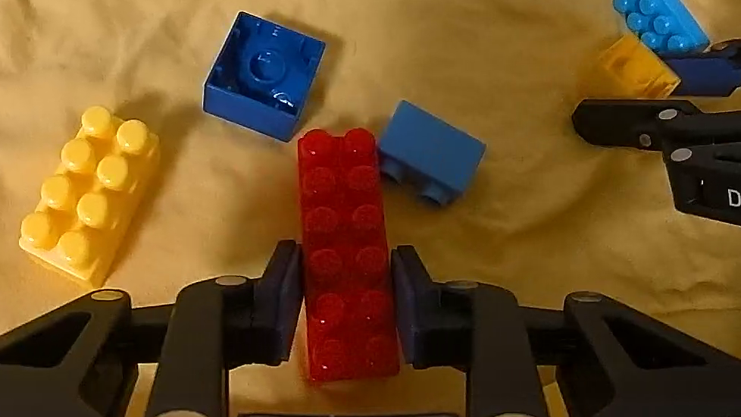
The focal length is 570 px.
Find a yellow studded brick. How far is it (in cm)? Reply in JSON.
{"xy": [92, 192], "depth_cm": 14.3}
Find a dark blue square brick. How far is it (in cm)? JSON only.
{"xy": [265, 84], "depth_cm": 17.6}
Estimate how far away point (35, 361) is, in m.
0.078
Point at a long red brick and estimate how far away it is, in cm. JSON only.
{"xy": [346, 243], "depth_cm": 14.2}
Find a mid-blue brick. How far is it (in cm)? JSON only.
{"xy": [430, 153], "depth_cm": 17.1}
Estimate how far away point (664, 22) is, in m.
0.227
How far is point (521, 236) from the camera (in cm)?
17.6
